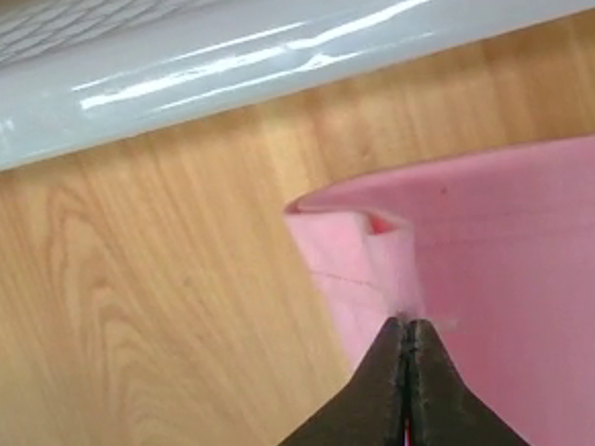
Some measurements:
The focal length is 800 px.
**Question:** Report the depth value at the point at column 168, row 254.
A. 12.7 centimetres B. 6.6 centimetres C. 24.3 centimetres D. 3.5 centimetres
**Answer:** C

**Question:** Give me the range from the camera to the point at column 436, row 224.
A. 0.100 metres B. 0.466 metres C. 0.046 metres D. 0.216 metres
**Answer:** D

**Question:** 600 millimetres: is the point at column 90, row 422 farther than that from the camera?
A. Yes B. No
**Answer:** B

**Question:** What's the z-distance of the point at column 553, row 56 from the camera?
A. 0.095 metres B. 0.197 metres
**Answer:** B

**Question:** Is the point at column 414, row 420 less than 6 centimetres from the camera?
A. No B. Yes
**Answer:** A

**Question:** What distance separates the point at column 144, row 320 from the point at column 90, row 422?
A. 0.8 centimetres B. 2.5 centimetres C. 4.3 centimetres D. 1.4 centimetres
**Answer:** C

